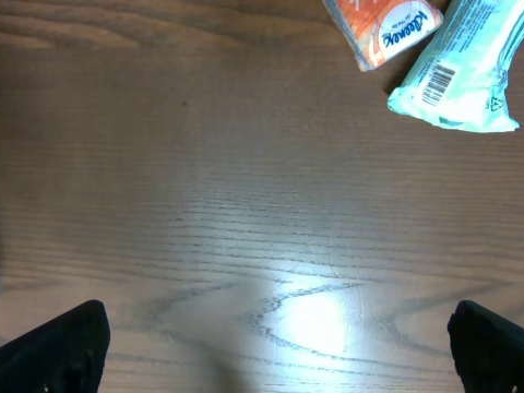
Measured sideways from the fingers, the position of the pouch at (457, 66) is 0.110 meters right.
The displacement from the fingertips to the barcode at (437, 81) in the end-effector frame is 0.100 meters right, 0.041 meters up and 0.157 meters forward.
The Euclidean distance from the gripper fingertips to the orange packet at (382, 26) is 0.187 meters.
Measured in the wrist cam image, the pouch at (457, 66)'s vertical distance from the end effector's aim line is 0.050 meters up.
